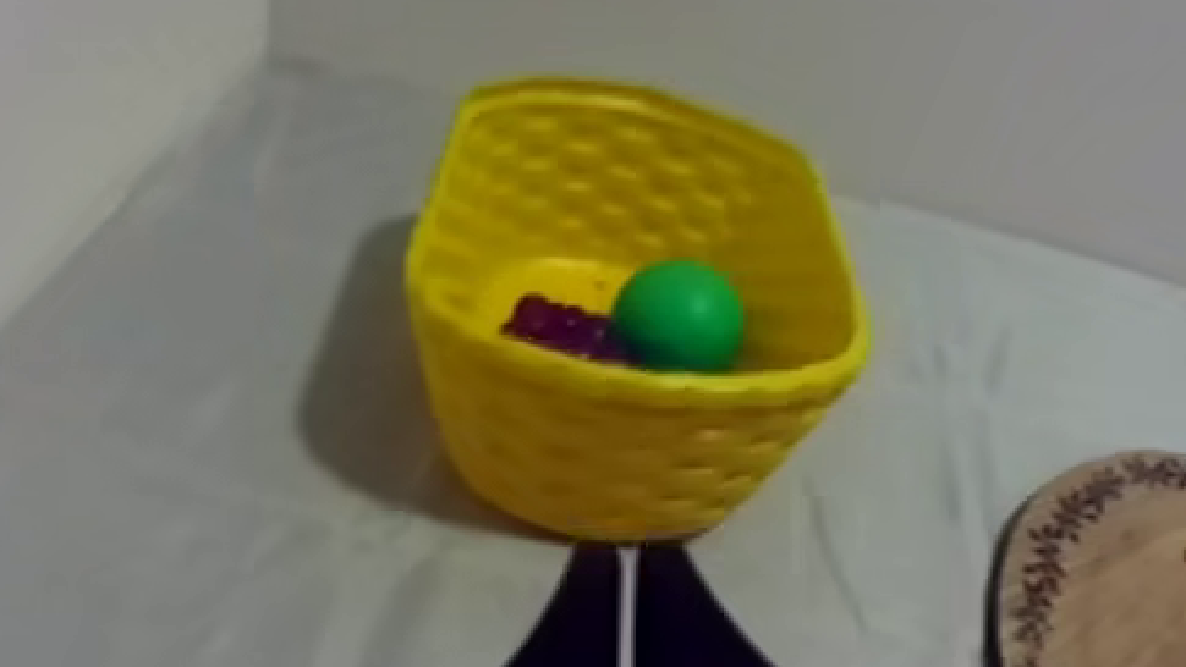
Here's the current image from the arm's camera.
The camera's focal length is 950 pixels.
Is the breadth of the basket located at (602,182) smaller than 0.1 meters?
No.
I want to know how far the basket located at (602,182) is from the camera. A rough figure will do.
Around 53 centimeters.
